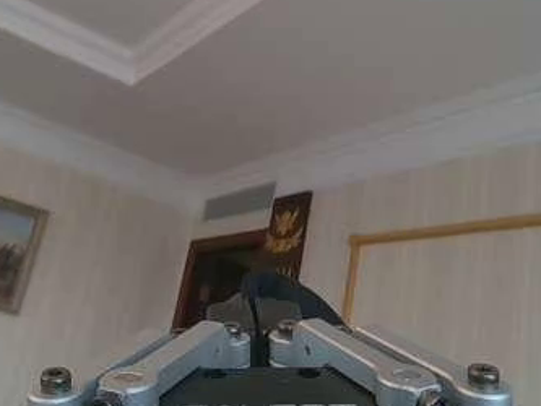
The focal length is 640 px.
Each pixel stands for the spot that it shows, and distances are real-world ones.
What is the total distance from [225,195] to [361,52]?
173.2cm

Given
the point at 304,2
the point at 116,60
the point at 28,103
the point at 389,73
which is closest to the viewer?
the point at 304,2

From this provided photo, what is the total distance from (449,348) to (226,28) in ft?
4.534

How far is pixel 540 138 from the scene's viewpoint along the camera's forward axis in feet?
7.490

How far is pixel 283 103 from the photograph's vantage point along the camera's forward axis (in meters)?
2.868

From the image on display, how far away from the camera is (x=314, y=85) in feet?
8.707

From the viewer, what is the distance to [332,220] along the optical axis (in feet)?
9.936

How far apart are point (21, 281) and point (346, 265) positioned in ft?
5.866

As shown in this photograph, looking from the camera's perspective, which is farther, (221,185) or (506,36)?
(221,185)

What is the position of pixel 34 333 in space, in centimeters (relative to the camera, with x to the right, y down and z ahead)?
(-128.9, 71.6, 344.1)

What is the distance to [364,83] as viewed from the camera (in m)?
2.575

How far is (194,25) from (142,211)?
171.8 centimetres

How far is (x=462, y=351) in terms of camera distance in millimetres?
2259

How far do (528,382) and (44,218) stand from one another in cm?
258.0

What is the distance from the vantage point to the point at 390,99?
2.681 metres

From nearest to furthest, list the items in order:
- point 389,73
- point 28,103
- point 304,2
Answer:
1. point 304,2
2. point 389,73
3. point 28,103

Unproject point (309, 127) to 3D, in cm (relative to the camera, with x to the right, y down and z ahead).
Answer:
(18.2, -36.4, 308.3)

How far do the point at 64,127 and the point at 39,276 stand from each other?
2.843ft

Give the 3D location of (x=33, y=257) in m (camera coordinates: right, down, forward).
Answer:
(-1.317, 0.303, 3.473)

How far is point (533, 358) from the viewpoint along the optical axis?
6.746 feet

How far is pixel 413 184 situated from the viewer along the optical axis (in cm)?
269.1

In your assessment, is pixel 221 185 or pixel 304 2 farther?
pixel 221 185
